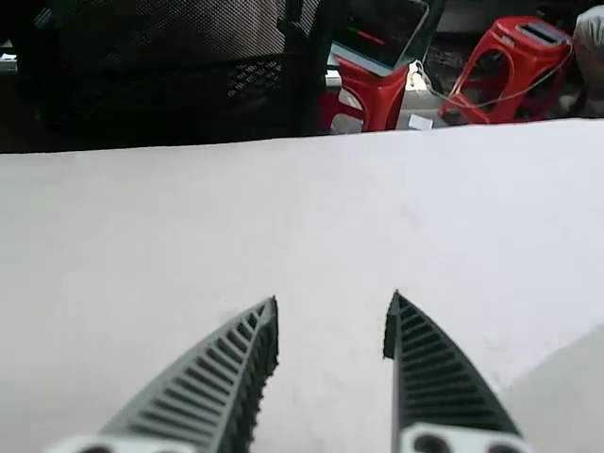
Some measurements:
Q: How far from the camera would you say the surface at (181, 409) is? Round it.
A: 9cm
Q: I wonder if the surface at (106, 39) is further away from the camera than the surface at (251, 260). (Y/N)
A: Y
Q: Please give distance of the surface at (376, 304) from the surface at (179, 245). Round it.
A: 16cm
Q: Which of the surface at (214, 368) or the surface at (376, 304) is the shorter distance from the camera?
A: The surface at (214, 368)
Q: Depth ordering question: the surface at (179, 245) in front of the surface at (142, 374) relative to the camera? (Y/N)
A: N
Q: how far between the surface at (251, 260) and the surface at (181, 409)
Round it.
A: 25cm
Q: What's the as-the-crow-flies distance from the surface at (106, 39) to the surface at (142, 374)? Round it.
A: 51cm
